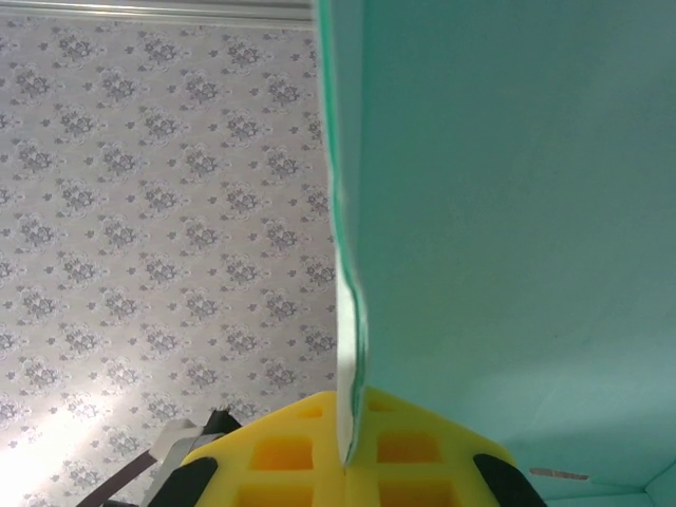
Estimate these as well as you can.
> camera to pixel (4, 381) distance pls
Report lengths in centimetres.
66 cm
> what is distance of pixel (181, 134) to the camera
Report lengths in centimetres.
65 cm
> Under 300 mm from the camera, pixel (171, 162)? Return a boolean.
false
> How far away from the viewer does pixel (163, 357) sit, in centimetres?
68 cm
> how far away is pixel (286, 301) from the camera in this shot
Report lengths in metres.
0.68 m
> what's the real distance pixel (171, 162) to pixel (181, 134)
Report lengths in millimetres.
46 mm
